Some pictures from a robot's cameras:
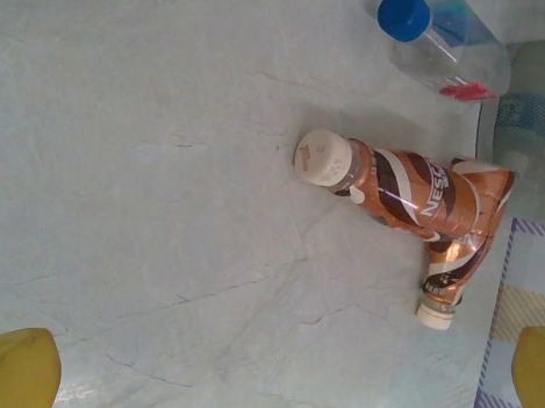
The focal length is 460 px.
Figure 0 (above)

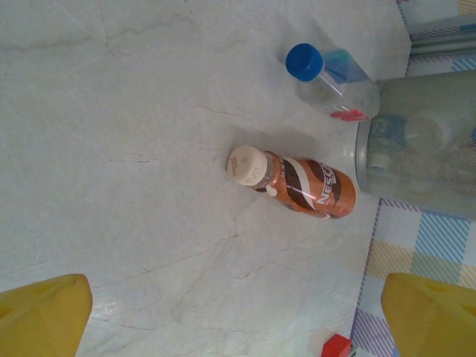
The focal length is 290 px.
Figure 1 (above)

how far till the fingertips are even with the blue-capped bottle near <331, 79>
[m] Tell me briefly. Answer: About 0.228 m.
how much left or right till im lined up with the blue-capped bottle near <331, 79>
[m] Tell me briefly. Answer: 0.094 m right, roughly.
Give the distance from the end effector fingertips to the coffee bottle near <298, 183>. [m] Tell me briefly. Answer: Close to 0.184 m.
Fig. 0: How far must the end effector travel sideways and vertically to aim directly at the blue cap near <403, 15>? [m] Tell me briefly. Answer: Roughly 0.078 m right and 0.039 m up.
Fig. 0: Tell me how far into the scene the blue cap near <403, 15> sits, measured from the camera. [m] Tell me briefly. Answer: Its depth is about 0.292 m.
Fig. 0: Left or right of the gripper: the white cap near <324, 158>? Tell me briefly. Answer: Right, no doubt.
